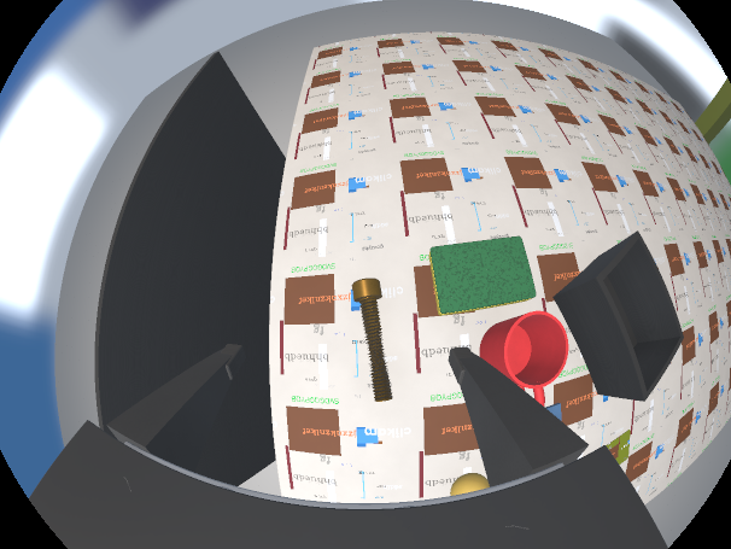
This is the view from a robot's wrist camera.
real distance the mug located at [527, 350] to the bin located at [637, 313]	0.18 metres
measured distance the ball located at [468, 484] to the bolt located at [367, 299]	0.23 metres
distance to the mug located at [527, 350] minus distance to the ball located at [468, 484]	0.06 metres
